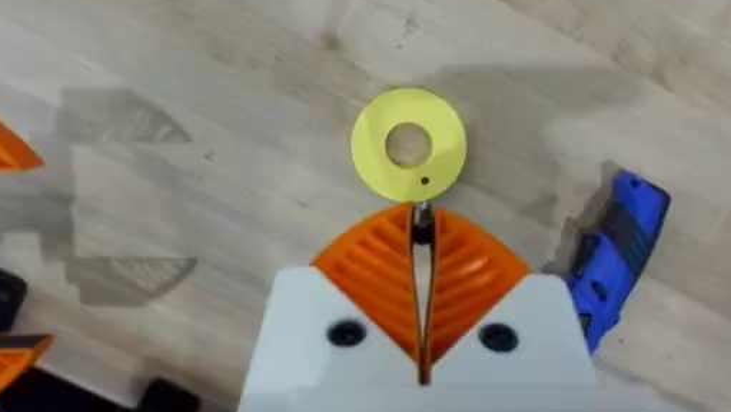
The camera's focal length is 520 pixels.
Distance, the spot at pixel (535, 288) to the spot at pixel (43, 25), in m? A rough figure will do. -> approximately 0.44 m
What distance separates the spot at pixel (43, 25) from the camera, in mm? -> approximately 422 mm
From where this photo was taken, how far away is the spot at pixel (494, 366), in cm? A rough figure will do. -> approximately 13 cm
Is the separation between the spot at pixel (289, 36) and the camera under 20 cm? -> no
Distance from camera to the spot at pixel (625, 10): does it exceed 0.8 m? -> no
